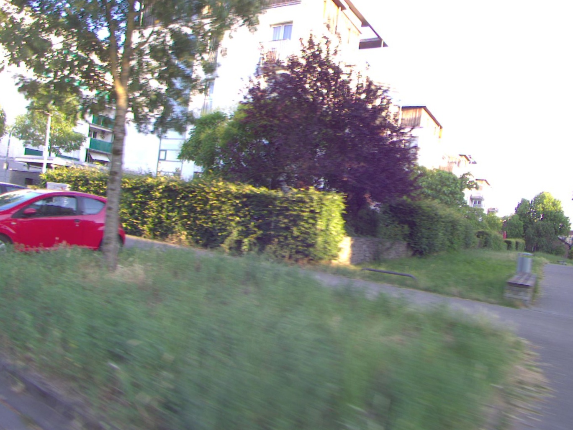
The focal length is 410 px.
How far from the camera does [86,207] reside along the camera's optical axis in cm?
1071

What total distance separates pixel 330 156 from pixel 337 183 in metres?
1.02

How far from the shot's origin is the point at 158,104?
25.8 feet

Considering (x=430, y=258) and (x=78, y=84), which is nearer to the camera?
(x=78, y=84)

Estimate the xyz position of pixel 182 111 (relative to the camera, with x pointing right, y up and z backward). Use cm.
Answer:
(-200, 194, -843)

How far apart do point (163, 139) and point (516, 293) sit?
7937 mm

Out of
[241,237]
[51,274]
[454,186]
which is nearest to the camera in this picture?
[51,274]

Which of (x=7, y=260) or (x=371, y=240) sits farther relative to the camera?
(x=371, y=240)

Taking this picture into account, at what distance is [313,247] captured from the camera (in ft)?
37.3

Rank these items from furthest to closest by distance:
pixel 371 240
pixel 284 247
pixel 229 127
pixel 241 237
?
pixel 229 127, pixel 371 240, pixel 241 237, pixel 284 247

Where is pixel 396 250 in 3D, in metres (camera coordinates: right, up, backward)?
(4.12, -1.28, -15.05)

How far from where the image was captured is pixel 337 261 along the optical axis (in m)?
12.3

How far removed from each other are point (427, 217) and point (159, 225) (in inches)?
457

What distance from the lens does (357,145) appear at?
1291 cm

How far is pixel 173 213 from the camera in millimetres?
14307

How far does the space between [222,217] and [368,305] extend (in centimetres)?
801

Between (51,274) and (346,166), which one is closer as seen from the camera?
(51,274)

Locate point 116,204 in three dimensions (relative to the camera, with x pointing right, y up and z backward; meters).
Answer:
(-2.75, 0.16, -7.13)

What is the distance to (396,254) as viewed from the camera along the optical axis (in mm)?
16826

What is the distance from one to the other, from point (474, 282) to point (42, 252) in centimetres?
1053

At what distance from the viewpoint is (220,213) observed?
1298 centimetres

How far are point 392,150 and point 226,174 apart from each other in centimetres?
721

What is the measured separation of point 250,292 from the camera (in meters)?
6.80
